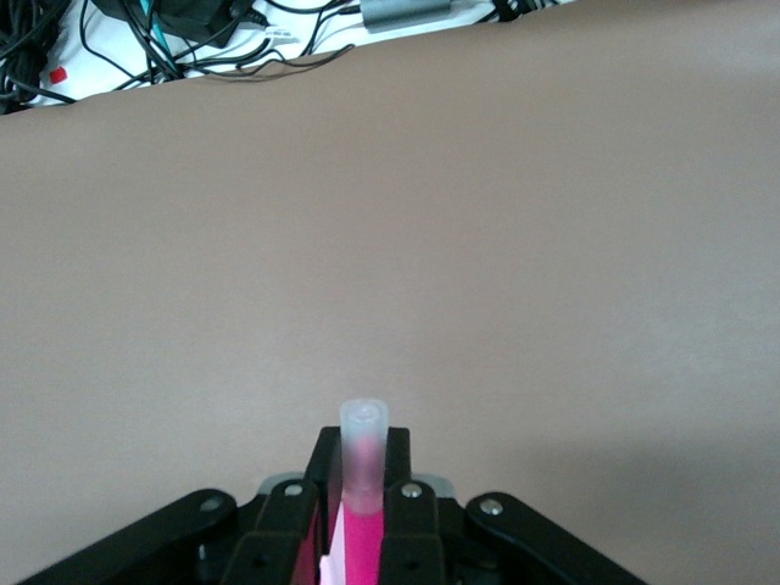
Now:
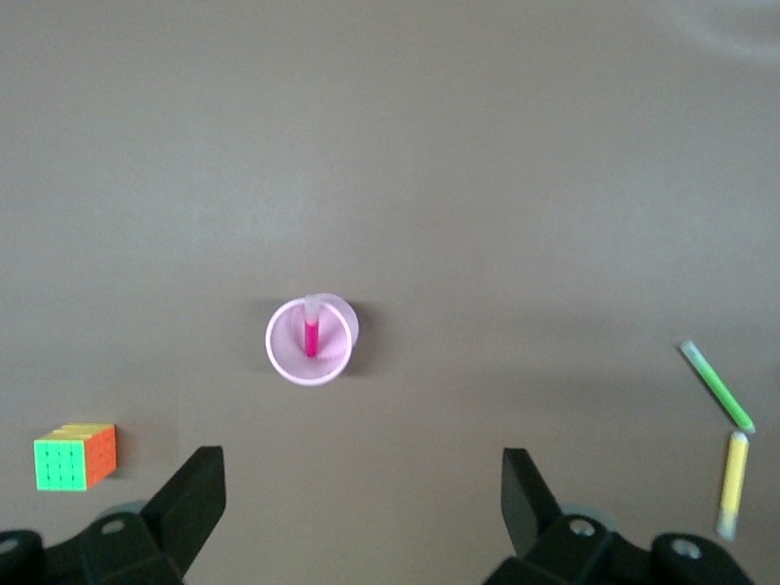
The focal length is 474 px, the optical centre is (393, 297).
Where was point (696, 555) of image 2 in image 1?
on the gripper
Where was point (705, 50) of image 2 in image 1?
[752, 79]
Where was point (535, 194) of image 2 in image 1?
[582, 294]
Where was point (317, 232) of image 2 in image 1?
[286, 400]
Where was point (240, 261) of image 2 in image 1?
[186, 459]
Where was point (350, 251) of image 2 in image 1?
[334, 421]
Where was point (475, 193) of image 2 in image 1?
[497, 308]
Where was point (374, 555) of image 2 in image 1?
out of view
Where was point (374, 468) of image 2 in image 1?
out of view
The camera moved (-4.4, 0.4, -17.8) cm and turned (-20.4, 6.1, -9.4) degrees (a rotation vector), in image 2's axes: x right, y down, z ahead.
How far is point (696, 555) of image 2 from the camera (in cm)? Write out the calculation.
In image 1: it moves with the camera, so can't triangulate
Depth ~ 9.3 cm
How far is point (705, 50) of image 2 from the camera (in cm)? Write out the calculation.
In image 1: (752, 79)
Lens distortion: small
With the camera's turn undone = (752, 79) rotated by (20.4, -6.1, 9.4) degrees = (799, -67)
Shift in y = -67 - 50 = -117 px
Pixels from centre = -67 - 297 = -364 px
Depth = (focal length * move down - pixels from centre * move ahead) / shift = (474 * 0.4 - (-364) * (-17.8)) / (-117) = (189.6 - 6479.2) / (-117) = -6289.6 / (-117) = 53.8 cm
